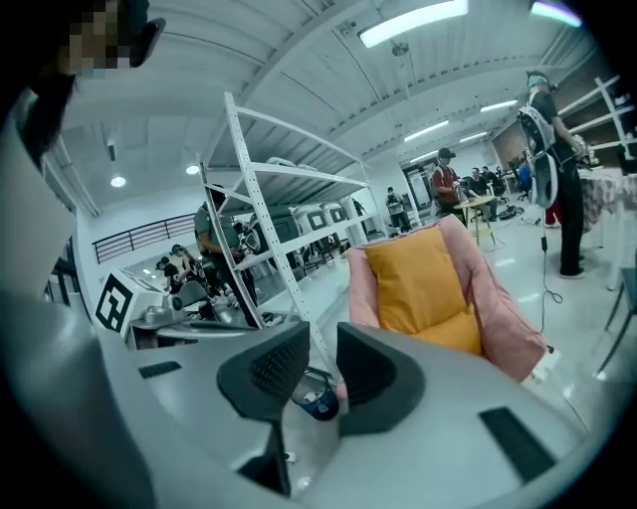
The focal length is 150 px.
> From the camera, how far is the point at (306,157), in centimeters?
About 150.7 cm.
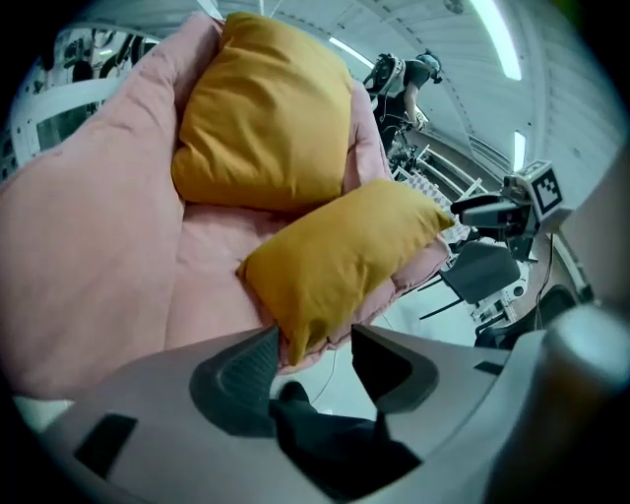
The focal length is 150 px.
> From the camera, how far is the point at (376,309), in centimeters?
About 28.6 cm.
